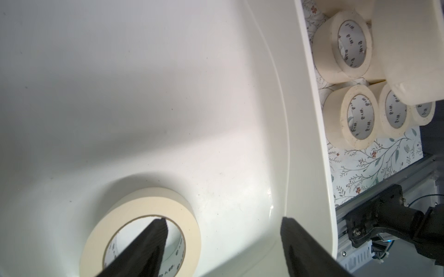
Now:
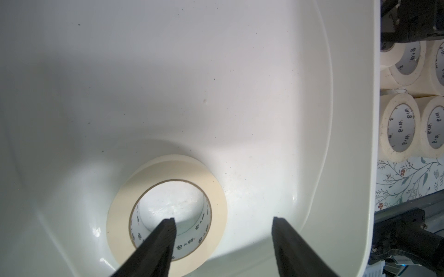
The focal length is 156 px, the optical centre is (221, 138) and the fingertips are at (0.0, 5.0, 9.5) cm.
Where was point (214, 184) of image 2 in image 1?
[183, 212]
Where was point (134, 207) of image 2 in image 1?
[107, 247]
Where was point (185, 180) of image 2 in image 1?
[154, 215]
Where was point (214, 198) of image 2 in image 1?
[185, 225]
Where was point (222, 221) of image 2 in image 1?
[197, 244]
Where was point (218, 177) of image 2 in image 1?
[191, 200]
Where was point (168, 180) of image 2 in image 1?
[139, 217]
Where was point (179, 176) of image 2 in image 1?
[147, 212]
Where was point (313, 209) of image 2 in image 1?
[289, 209]
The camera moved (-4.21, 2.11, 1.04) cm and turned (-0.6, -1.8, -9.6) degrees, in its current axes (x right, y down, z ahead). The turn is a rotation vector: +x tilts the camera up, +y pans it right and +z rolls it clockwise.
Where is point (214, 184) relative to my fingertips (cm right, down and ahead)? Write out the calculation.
Same point in image 1: (183, 212)
Lens distortion: small
Corrected for the turn = (183, 212) rotated by (0.6, 1.8, 9.6) degrees = (177, 203)
Disparity in x = 177 − 214 = -37 px
Pixels from centre = 177 − 221 = -44 px
Depth = (focal length × move right − pixels from centre × move ahead) ÷ disparity = (156 × (-4.21) − (-44) × 1.04) ÷ (-37) = (-656.76 − (-45.76)) ÷ (-37) = -611 ÷ (-37) = 16.5 cm
Right of the camera ≈ -0.8 cm
Down from the camera ≈ 4.6 cm
From the fingertips = (right, down, depth) − fingertips = (-0.8, 4.6, 16.5) − (0.0, 5.0, 9.5) = (-0.8, -0.4, 7.0) cm
Between the fingers? no
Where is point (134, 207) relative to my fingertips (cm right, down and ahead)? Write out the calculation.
Same point in image 1: (107, 247)
Lens distortion: small
Corrected for the turn = (107, 247) rotated by (0.6, 1.8, 9.6) degrees = (99, 223)
Disparity in x = 99 − 134 = -35 px
Pixels from centre = 99 − 221 = -122 px
Depth = (focal length × move right − pixels from centre × move ahead) ÷ disparity = (156 × (-4.21) − (-122) × 1.04) ÷ (-35) = (-656.76 − (-126.88)) ÷ (-35) = -529.88 ÷ (-35) = 15.1 cm
Right of the camera ≈ -8.4 cm
Down from the camera ≈ 6.3 cm
From the fingertips = (right, down, depth) − fingertips = (-8.4, 6.3, 15.1) − (0.0, 5.0, 9.5) = (-8.4, 1.3, 5.6) cm
Between the fingers? no
